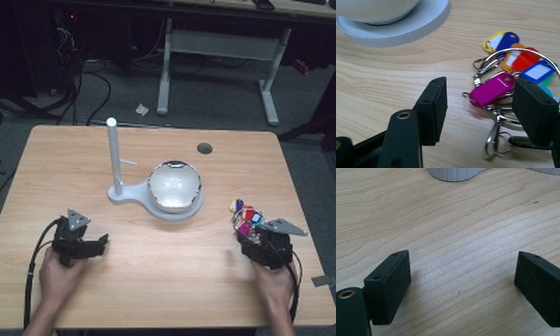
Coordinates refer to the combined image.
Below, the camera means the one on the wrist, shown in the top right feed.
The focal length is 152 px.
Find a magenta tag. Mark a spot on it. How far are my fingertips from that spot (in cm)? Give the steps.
Where the fingertips would meet: at (479, 95), depth ≈ 11.2 cm
Magenta tag: at (491, 90), depth ≈ 14.1 cm
Ahead = object depth − fingertip depth = 14.1 − 11.2 = 2.9 cm
Right of the fingertips ≈ 1.3 cm
Down from the fingertips ≈ -0.2 cm
Distance = √(ahead² + right² + down²) = √(2.9² + 1.3² + (-0.2)²) = 3.2 cm
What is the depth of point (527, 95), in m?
0.09
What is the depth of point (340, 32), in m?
0.22
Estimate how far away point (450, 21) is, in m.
0.22
